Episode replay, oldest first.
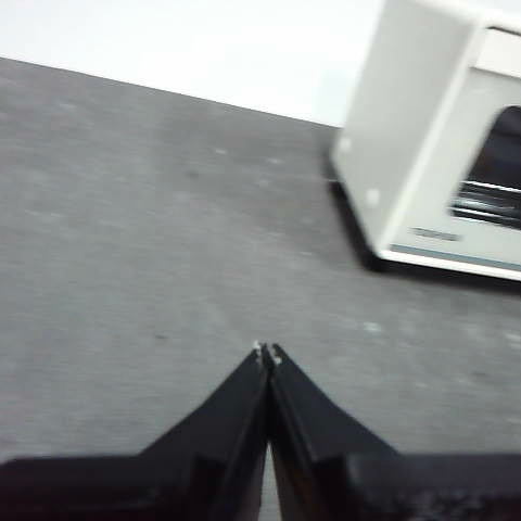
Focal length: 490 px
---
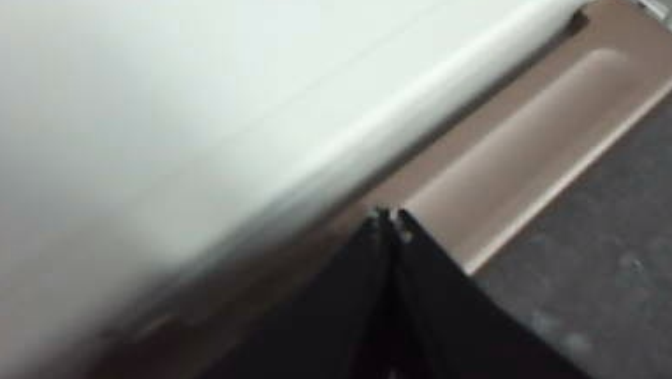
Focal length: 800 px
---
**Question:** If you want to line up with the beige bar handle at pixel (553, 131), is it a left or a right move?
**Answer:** right

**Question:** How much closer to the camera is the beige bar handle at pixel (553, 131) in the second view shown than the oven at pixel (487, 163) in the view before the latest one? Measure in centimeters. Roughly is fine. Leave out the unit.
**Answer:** 19

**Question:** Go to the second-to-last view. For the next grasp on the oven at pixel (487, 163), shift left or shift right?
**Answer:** right

